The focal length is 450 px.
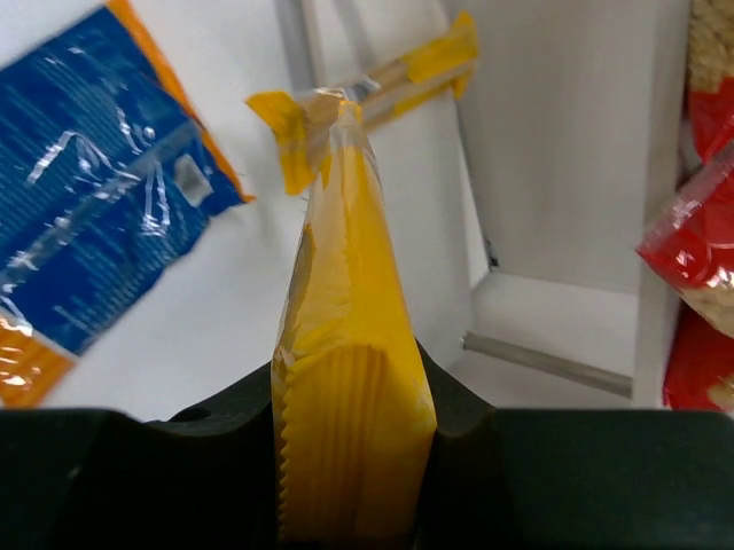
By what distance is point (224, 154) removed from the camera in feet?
1.39

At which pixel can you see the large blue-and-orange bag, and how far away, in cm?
(98, 217), 32.1 cm

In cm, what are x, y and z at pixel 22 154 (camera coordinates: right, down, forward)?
(-23.1, -7.7, 29.0)

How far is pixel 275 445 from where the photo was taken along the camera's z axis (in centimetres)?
7.2

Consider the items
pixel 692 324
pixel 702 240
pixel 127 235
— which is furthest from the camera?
pixel 127 235

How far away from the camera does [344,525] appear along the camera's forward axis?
7.8 centimetres

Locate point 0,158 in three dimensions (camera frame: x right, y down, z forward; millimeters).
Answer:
(-240, -72, 284)

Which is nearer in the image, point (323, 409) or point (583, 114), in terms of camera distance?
point (323, 409)

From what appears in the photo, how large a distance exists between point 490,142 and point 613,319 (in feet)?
1.05

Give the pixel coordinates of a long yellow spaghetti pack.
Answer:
(344, 297)

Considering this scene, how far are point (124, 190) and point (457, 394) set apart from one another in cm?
32.8

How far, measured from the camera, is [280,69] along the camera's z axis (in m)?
0.45

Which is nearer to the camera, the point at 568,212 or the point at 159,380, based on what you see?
the point at 159,380

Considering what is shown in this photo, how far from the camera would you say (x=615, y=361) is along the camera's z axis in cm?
58.2

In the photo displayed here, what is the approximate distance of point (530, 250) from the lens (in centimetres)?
75.8

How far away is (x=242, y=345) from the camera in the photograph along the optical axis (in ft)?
1.54

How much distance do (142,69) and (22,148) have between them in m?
0.10

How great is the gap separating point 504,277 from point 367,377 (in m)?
0.76

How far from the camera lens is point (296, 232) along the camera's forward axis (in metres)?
0.50
